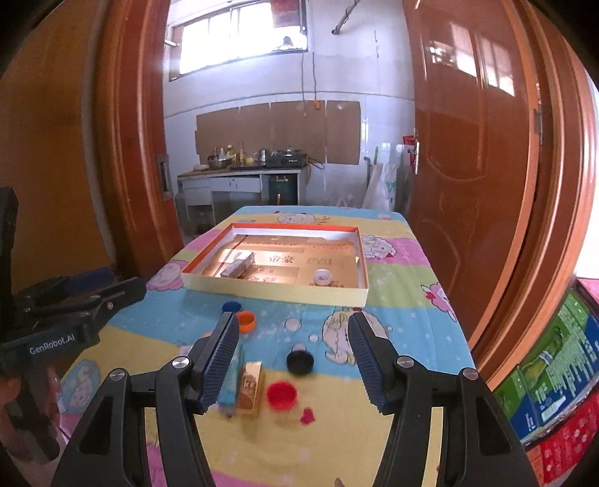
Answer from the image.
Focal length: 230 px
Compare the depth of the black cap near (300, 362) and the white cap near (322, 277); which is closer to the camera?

the black cap

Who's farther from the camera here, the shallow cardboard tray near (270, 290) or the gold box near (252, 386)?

the shallow cardboard tray

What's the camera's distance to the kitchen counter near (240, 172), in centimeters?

~179.7 centimeters

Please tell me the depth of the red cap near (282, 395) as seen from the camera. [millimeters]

~195 millimeters

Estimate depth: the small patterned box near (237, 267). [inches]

~15.1 inches

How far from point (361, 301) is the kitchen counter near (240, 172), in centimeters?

~175.7 centimeters

